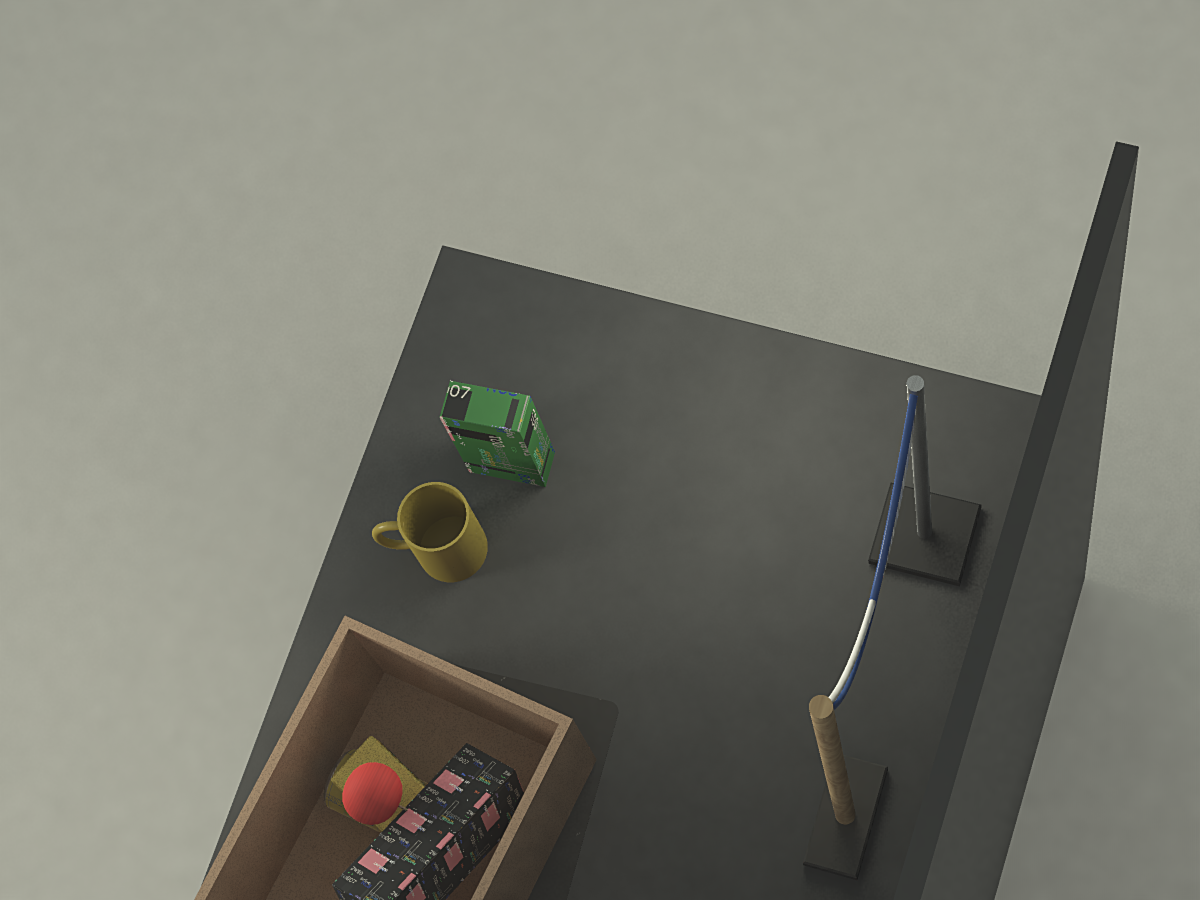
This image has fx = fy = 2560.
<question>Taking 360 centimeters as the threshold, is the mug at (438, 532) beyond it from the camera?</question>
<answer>No.</answer>
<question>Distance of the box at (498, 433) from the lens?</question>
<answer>265 centimeters.</answer>
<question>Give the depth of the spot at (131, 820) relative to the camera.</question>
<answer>338 centimeters.</answer>
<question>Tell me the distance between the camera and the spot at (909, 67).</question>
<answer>361 centimeters.</answer>
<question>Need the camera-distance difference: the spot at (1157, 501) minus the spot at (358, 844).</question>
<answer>66 centimeters.</answer>
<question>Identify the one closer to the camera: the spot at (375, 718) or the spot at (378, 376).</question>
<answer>The spot at (375, 718).</answer>
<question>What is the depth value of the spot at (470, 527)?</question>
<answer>268 centimeters.</answer>
